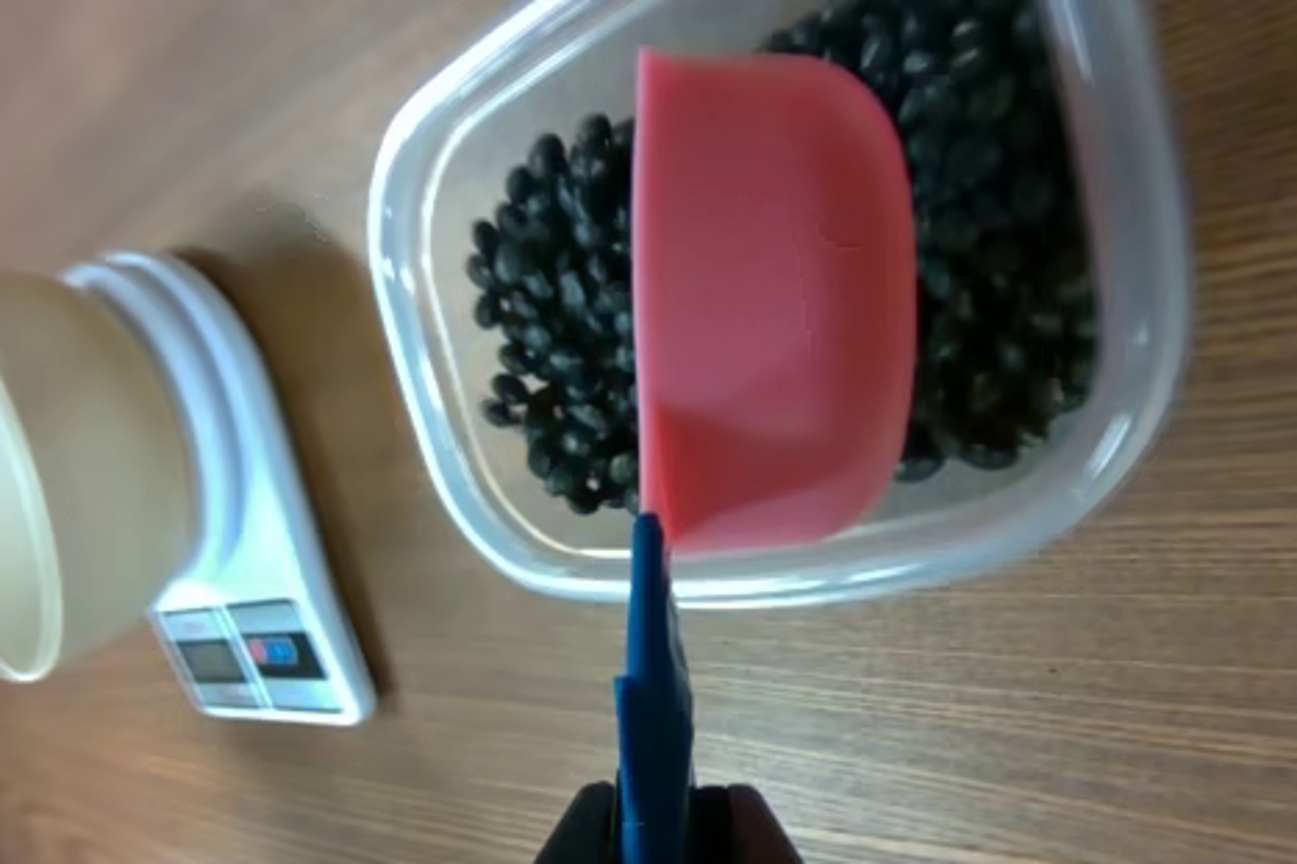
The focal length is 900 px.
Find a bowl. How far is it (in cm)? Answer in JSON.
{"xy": [951, 526], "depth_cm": 15.0}
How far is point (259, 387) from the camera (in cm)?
36.6
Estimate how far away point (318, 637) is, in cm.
37.5
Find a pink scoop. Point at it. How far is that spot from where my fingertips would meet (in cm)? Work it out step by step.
Where the fingertips would meet: at (672, 829), depth ≈ 9.5 cm
Pink scoop: at (773, 184), depth ≈ 12.8 cm
Ahead = object depth − fingertip depth = 12.8 − 9.5 = 3.3 cm
Right of the fingertips ≈ 1.4 cm
Down from the fingertips ≈ -8.0 cm
Total distance = √(ahead² + right² + down²) = √(3.3² + 1.4² + (-8.0)²) = 8.8 cm
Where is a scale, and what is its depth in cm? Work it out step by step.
Location: (248, 612)
Edge pixels: (126, 253), (284, 721)
Apparent size = √((284 − 126)² + (721 − 253)²) = 494 px
Physical size ≈ 21.8 cm
Distance = focal length × physical size / apparent size = 900 × 21.8 / 494 = 39.7 cm
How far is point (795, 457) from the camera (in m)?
0.13
